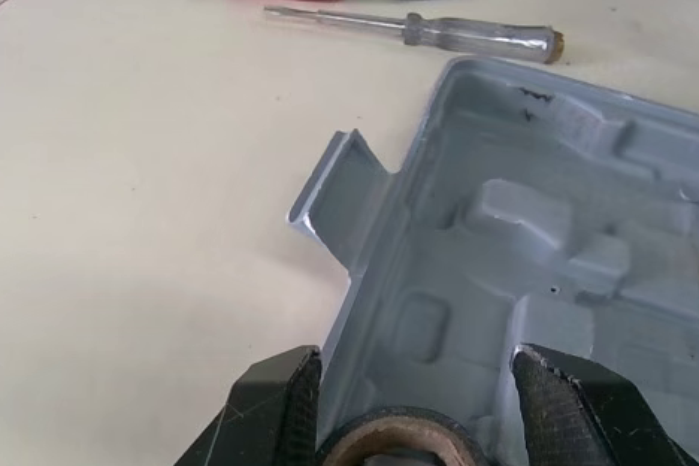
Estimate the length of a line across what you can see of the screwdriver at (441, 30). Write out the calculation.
Real size ≈ 12.9 cm
Edges: (265, 7), (562, 47)
Size in the image = √((562 - 265)² + (47 - 7)²) = 300 px
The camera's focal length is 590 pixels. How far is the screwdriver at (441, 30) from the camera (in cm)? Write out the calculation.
Depth = focal length × real size / size in the image = 590 × 12.9 / 300 = 25.4 cm
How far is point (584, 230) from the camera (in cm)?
17.6
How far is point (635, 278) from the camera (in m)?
0.176
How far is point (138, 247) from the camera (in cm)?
16.6
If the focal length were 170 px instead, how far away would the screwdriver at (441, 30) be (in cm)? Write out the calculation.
Depth = focal length × real size / size in the image = 170 × 12.9 / 300 = 7.3 cm
